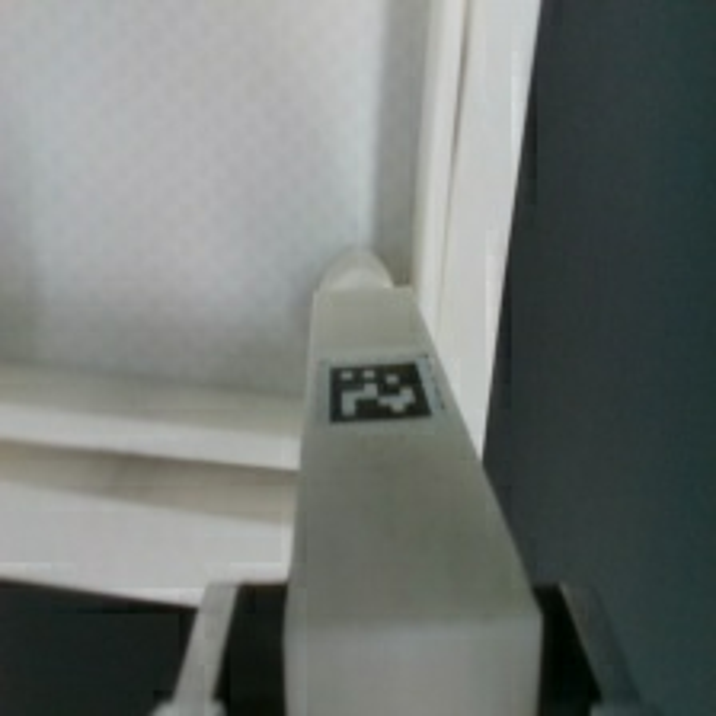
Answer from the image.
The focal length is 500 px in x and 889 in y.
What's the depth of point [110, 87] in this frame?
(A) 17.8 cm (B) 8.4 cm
A
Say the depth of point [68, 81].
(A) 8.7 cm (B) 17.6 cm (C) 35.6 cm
B
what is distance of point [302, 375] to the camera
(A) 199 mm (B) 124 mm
A
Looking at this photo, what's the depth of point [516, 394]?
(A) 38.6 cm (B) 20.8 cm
B
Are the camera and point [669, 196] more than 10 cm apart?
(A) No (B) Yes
B
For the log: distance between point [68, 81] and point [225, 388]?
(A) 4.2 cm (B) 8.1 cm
B
